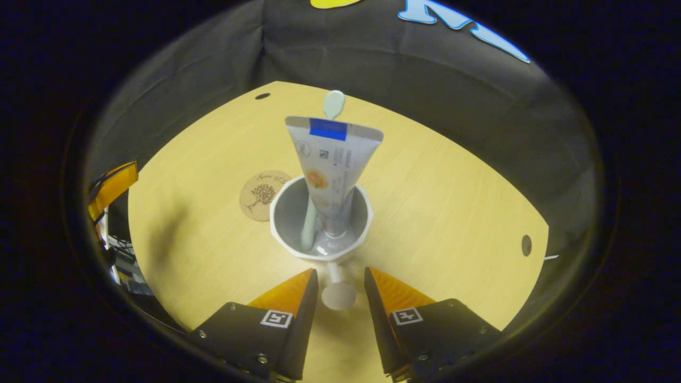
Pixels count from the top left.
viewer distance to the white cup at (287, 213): 6 in
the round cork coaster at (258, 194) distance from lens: 9 in
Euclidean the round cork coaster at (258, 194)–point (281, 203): 5 in
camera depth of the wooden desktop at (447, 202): 10 in
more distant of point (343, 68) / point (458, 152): Point (343, 68)
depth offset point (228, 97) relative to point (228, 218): 14 in
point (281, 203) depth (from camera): 6 in
